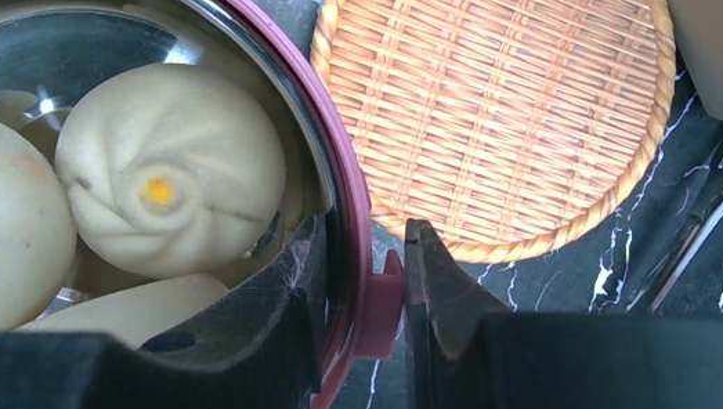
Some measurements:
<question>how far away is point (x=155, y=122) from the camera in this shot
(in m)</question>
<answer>0.148 meters</answer>
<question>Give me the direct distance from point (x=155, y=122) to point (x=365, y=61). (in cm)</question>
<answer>13.6 centimeters</answer>
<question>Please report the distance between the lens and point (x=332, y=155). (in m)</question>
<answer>0.131 meters</answer>
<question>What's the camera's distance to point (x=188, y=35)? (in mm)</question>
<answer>157 millimeters</answer>
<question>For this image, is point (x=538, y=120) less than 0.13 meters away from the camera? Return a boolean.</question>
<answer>False</answer>
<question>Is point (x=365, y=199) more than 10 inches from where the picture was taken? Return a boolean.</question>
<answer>False</answer>
